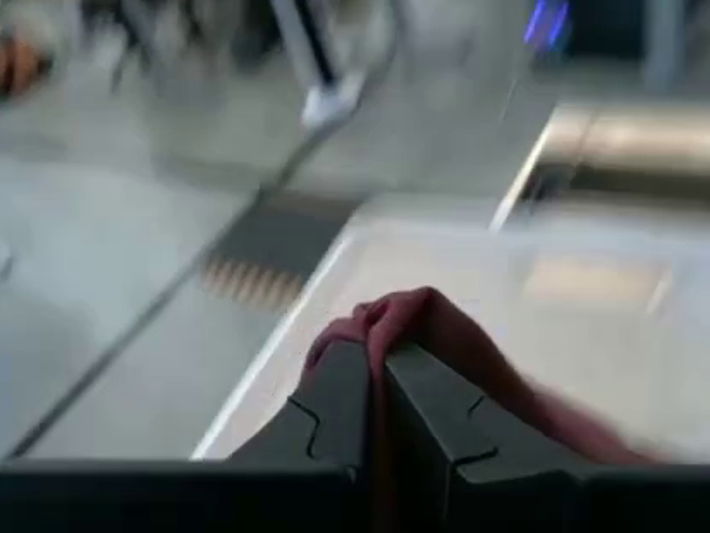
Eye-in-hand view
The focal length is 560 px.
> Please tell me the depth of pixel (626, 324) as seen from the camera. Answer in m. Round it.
~0.36 m
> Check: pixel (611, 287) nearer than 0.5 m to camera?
yes
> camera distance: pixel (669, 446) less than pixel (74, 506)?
no
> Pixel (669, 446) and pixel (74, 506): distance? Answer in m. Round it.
~0.35 m
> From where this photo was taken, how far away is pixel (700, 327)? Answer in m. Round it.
~0.33 m
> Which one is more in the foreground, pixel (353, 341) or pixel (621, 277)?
pixel (353, 341)
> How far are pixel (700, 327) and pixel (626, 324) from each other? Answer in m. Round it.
~0.04 m
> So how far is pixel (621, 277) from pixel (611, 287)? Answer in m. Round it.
~0.01 m
